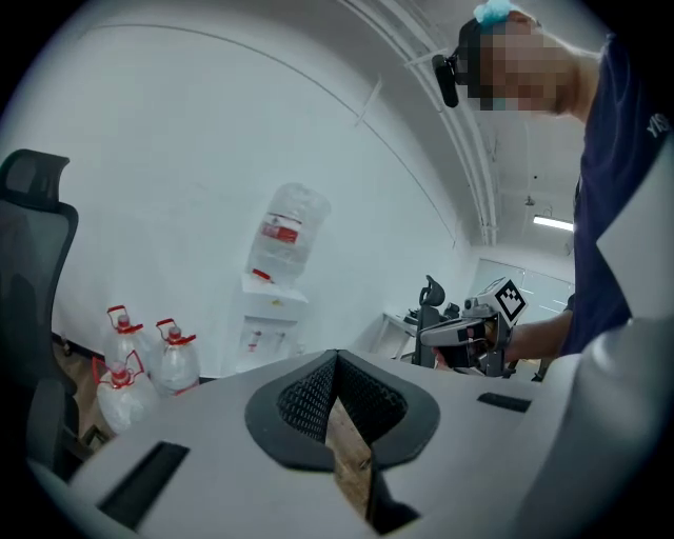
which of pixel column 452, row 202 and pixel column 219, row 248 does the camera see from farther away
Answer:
Pixel column 452, row 202.
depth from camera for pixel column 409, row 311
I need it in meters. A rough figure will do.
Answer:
1.9 m.
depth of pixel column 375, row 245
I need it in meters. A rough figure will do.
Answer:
1.3 m.
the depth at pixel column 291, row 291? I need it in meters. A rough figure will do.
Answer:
0.7 m.
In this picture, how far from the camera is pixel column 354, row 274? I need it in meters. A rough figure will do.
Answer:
1.2 m.
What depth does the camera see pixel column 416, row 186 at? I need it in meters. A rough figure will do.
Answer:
1.4 m.
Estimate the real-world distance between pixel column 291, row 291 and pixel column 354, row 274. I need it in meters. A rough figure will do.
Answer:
0.6 m.
